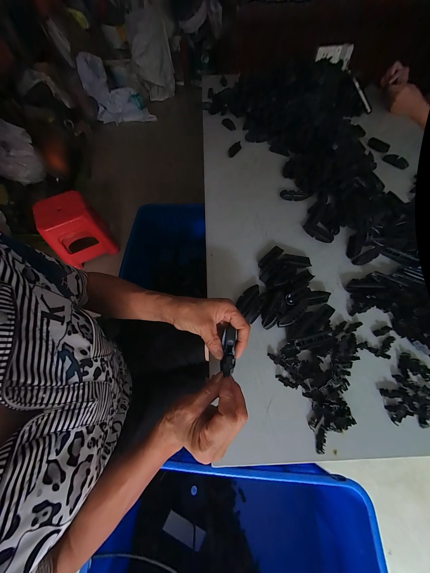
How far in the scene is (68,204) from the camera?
3.326 ft

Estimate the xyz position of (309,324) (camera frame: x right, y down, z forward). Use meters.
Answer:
(0.168, 0.068, 0.350)

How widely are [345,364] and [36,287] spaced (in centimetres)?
44.1

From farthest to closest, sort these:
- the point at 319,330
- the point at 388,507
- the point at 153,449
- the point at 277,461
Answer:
the point at 388,507
the point at 319,330
the point at 277,461
the point at 153,449

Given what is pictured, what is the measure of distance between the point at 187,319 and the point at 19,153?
5.308 ft

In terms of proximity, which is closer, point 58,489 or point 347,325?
point 58,489

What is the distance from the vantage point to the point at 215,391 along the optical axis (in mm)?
244

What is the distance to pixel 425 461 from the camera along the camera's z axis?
71.6cm

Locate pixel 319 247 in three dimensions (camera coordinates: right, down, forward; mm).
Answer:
(240, -90, 454)

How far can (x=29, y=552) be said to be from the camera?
150 millimetres

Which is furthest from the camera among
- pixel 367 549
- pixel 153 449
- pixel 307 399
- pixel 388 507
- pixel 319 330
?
pixel 388 507

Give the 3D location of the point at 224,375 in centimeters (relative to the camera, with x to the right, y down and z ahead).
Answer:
(1.2, 11.4, 25.2)

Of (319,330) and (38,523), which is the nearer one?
(38,523)

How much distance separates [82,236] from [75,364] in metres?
1.040

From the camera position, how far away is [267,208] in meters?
0.516

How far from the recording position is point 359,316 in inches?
14.57

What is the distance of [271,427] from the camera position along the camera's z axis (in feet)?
0.965

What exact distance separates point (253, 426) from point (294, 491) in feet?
2.104

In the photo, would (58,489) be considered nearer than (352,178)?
Yes

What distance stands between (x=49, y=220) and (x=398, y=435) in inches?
54.34

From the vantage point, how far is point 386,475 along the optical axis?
0.661 metres

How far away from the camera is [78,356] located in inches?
8.50

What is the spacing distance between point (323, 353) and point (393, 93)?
1013 mm
